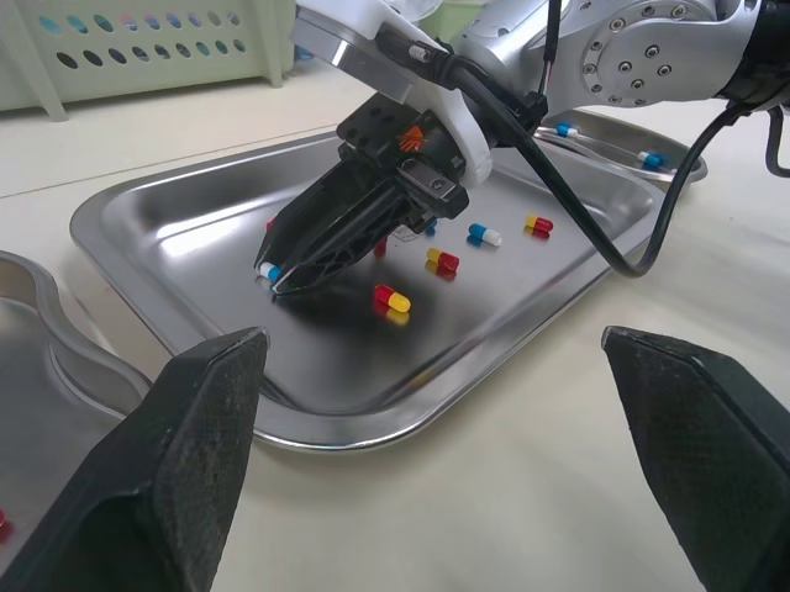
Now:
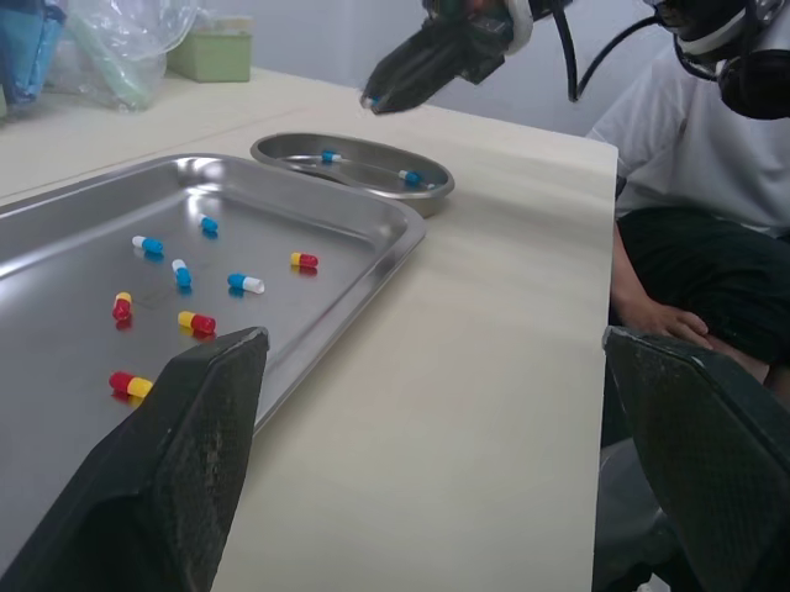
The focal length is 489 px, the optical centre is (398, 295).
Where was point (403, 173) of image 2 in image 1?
[643, 155]
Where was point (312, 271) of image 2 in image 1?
[545, 236]
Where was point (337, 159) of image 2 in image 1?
[573, 134]
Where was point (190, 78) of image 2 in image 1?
hidden
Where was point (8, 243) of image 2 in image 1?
[300, 169]
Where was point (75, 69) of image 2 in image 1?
hidden
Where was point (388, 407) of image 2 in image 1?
hidden
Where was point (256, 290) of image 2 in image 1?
[494, 242]
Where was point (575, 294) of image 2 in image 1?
out of view
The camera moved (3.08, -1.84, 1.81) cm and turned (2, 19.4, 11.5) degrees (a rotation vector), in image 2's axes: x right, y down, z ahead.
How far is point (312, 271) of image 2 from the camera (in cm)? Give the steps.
Same point in image 1: (545, 236)
Lens distortion: small
With the camera's turn undone = (545, 236) rotated by (-2, -19.4, -11.5) degrees = (364, 245)
Parallax in x = 364 − 312 = 52 px
Pixels from centre = 364 − 398 = -34 px
Depth = (focal length × move right − pixels from centre × move ahead) ÷ parallax = (489 × 3.08 − (-34) × 1.81) ÷ 52 = (1506.12 − (-61.54)) ÷ 52 = 1567.66 ÷ 52 = 30.1 cm
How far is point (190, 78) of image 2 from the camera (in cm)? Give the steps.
Same point in image 1: hidden, so can't triangulate
Estimated depth ≈ 67.1 cm
